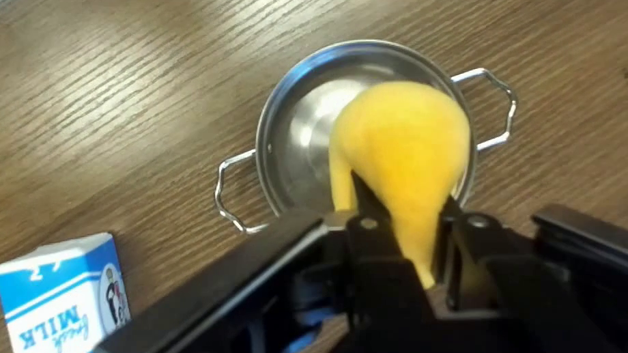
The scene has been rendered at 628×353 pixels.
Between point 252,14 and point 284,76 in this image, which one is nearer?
point 284,76

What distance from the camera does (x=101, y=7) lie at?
25.1 centimetres

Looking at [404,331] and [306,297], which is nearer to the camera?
[404,331]

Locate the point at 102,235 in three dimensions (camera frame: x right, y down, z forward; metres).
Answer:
(-0.104, 0.029, 0.249)

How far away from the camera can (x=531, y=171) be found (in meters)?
0.253

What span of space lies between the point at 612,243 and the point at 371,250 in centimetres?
5.5

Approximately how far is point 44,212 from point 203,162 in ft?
0.282

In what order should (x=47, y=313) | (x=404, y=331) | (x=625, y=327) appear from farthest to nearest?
(x=47, y=313)
(x=625, y=327)
(x=404, y=331)

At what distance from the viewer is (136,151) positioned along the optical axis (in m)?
0.256

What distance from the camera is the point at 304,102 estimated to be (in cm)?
23.6

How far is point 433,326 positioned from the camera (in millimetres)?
88

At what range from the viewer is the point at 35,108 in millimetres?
255

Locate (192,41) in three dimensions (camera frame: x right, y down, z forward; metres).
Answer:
(-0.062, -0.069, 0.252)

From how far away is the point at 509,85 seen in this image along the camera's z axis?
0.251 m

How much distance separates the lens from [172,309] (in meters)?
0.095

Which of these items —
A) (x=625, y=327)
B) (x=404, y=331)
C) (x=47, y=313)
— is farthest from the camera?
(x=47, y=313)

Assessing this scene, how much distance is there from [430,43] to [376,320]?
191 millimetres

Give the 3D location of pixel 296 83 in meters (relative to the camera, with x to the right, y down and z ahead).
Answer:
(-0.008, -0.043, 0.230)

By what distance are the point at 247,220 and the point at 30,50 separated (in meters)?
0.141

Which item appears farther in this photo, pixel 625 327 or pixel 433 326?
pixel 625 327

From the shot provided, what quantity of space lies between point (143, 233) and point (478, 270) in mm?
193

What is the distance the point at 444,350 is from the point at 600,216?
210 mm

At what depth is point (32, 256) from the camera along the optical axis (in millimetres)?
222
